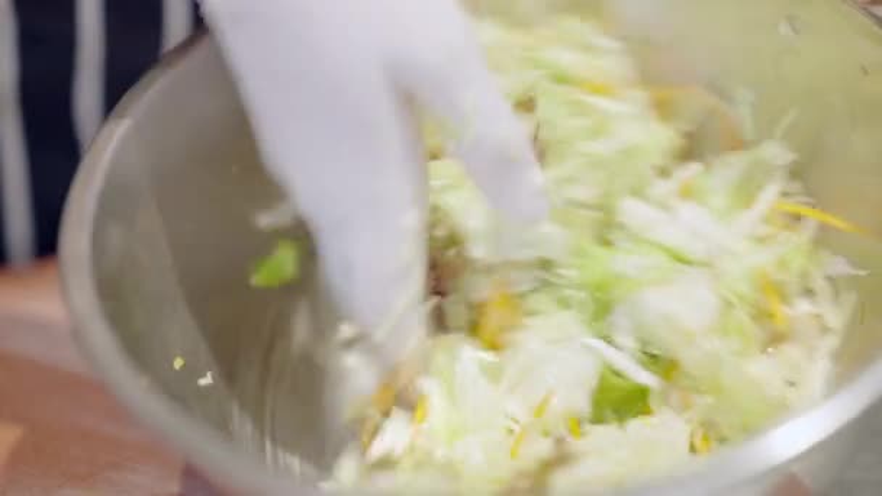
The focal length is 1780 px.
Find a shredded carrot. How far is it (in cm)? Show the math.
Position in the image: (710, 102)
Opposite edges: (650, 89), (743, 138)
Apparent size = √((743 - 650)² + (138 - 89)²) = 105 px
Actual size ≈ 4.6 cm
Depth = focal length × actual size / apparent size = 1780 × 4.6 / 105 = 78.0 cm
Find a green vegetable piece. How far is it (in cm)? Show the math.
Position in the image: (618, 399)
Opposite edges: (594, 398), (649, 401)
Apparent size = √((649 - 594)² + (401 - 398)²) = 55 px
Actual size ≈ 2.2 cm
Depth = focal length × actual size / apparent size = 1780 × 2.2 / 55 = 71.2 cm
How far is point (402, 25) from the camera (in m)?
0.627
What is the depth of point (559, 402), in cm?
71.0
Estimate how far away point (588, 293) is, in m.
0.747
